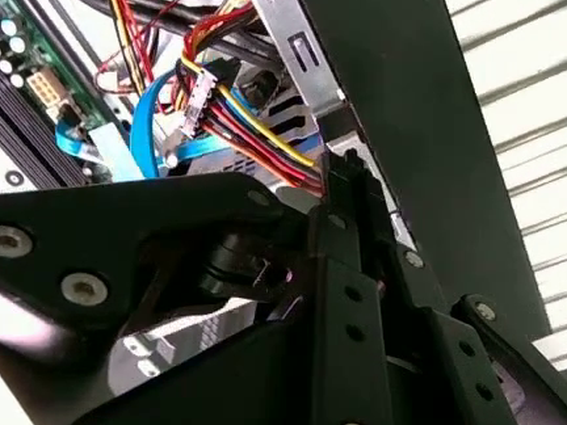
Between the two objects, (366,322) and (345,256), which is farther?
(345,256)

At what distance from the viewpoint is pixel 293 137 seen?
0.811 feet

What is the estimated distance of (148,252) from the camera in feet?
0.31

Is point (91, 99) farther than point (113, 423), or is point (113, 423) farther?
point (91, 99)

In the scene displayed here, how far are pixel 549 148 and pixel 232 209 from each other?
328 millimetres

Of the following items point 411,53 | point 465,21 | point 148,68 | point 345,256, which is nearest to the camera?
point 345,256

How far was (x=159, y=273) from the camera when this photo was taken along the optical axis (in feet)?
0.34

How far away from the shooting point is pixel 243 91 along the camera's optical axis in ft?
0.99

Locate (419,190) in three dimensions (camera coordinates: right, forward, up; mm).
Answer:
(47, 179, 7)

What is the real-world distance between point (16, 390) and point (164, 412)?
22 millimetres

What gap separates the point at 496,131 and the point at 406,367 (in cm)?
30.9

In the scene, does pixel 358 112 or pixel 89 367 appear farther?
pixel 358 112

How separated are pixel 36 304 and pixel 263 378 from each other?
3.3 centimetres

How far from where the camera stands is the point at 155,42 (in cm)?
29.4

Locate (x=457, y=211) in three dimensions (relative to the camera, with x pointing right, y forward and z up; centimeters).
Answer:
(6.2, 18.3, 0.0)

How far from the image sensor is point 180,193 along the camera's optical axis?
4.12 inches

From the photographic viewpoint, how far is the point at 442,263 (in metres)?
0.20

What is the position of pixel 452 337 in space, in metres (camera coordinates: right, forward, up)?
(0.031, 0.092, -0.023)

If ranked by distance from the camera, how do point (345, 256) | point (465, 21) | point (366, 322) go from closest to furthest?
point (366, 322) < point (345, 256) < point (465, 21)

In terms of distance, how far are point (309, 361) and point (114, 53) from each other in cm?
29.1

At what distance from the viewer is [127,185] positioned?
0.325ft

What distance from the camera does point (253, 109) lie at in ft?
0.99

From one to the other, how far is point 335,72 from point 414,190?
5.0 cm
